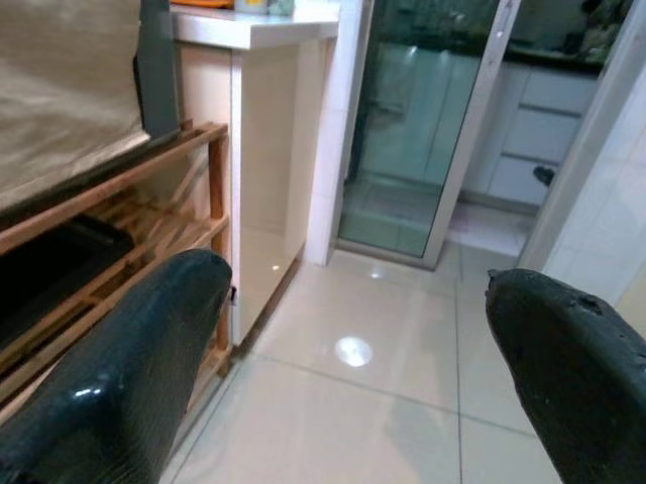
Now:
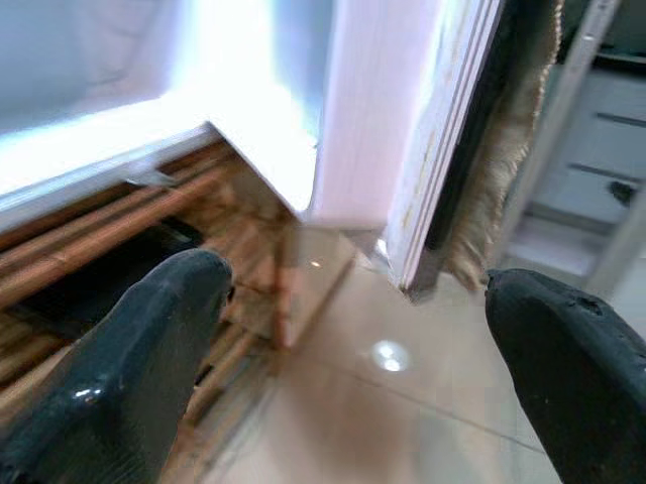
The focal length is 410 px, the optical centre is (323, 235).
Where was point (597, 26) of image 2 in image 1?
[506, 24]
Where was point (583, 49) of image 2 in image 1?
[498, 45]
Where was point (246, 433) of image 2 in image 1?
[199, 436]
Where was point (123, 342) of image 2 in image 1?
on the gripper
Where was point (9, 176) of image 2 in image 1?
out of view
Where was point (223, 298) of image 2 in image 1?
on the gripper
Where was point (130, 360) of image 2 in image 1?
on the gripper
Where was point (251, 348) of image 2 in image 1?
hidden
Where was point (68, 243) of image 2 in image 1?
out of view
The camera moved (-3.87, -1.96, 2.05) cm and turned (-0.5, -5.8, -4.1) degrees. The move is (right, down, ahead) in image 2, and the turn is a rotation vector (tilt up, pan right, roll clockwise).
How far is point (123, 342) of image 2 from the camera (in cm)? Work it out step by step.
In image 1: it moves with the camera, so can't triangulate
Depth: about 6.1 cm
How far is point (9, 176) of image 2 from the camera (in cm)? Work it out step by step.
In image 1: out of view, so can't triangulate
Depth: about 34.5 cm
